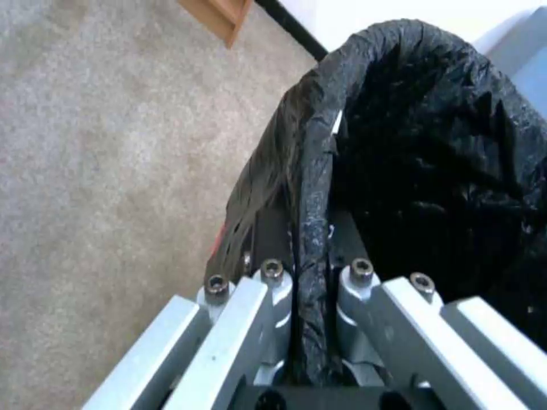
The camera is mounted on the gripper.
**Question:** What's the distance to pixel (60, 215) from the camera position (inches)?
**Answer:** ~14.8 inches

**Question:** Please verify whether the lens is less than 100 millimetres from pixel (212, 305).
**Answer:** yes

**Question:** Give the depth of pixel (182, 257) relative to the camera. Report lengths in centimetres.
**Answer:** ~46.0 centimetres

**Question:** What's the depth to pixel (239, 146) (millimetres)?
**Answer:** ~648 millimetres

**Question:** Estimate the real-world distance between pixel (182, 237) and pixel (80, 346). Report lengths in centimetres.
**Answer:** ~18.2 centimetres

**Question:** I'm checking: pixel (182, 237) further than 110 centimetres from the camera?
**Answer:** no

